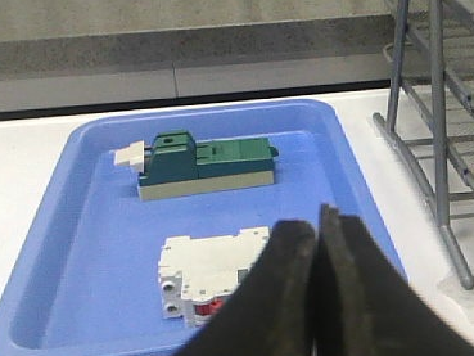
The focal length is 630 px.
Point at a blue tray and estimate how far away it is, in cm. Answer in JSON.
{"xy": [79, 303], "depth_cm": 44.1}
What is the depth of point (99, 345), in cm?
37.2
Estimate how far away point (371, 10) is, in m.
0.73
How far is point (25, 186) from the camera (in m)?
0.59
